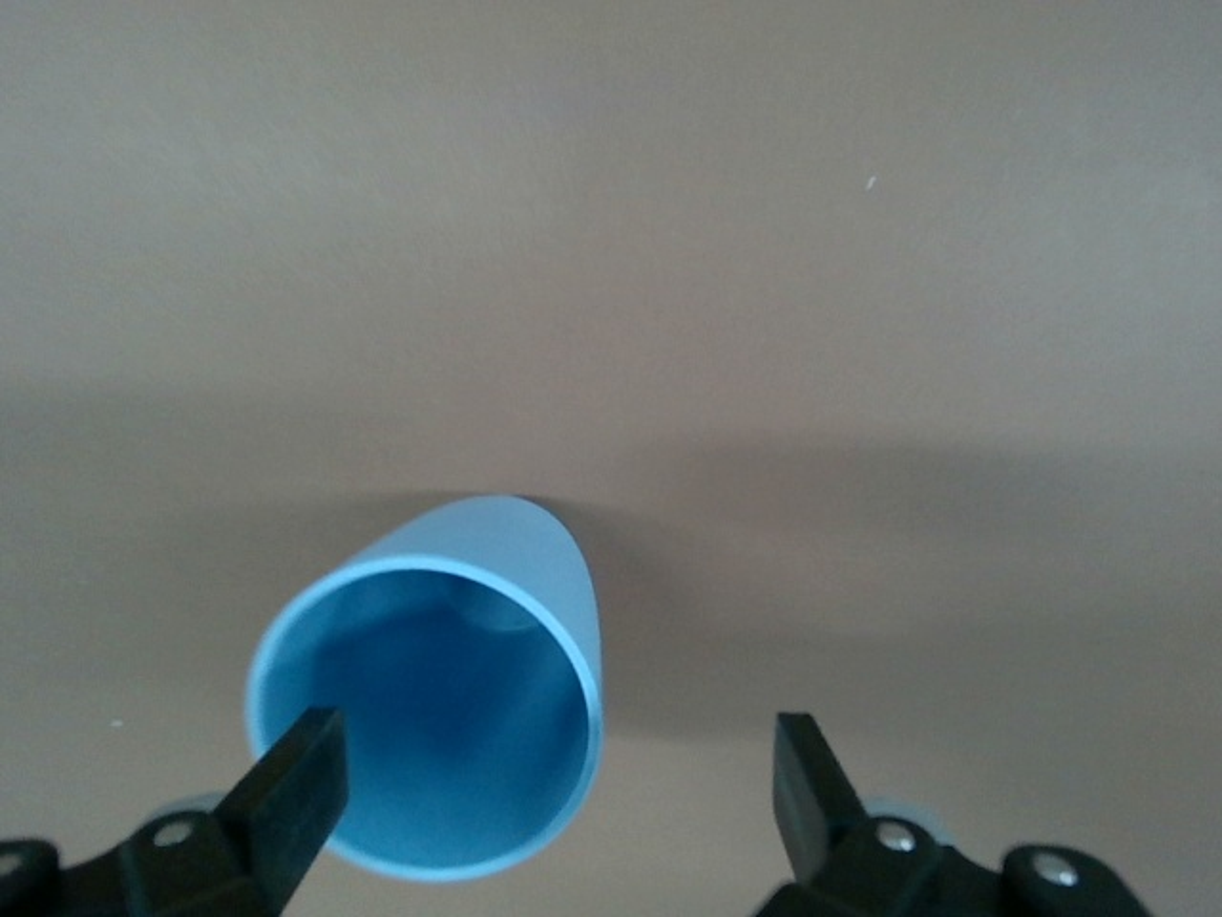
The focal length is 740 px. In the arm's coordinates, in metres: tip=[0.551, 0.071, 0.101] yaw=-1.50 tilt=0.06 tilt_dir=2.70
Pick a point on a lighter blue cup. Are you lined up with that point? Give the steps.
Lighter blue cup: pixel (451, 639)
Going straight down, the gripper lands at: (591, 579)
Error right in the image ~ -0.048 m
Error up in the image ~ -0.017 m
Image right, in the arm's axes = (cos(yaw), sin(yaw)) = (cos(-1.50), sin(-1.50)) = (0.071, -0.997)
Image up, in the arm's axes = (-sin(yaw), cos(yaw)) = (0.997, 0.071)
Move = error right * image right + error up * image up = -0.048 * (0.071, -0.997) + (-0.017) * (0.997, 0.071) = (-0.020, 0.047) m
Goal = tip + move = (0.551, 0.071) + (-0.020, 0.047) = (0.531, 0.118) m
Length of the move = sqrt((-0.020)**2 + 0.047**2) = 0.051 m
Lined up (within 0.02 m)? 0.051 >= 0.02, so no
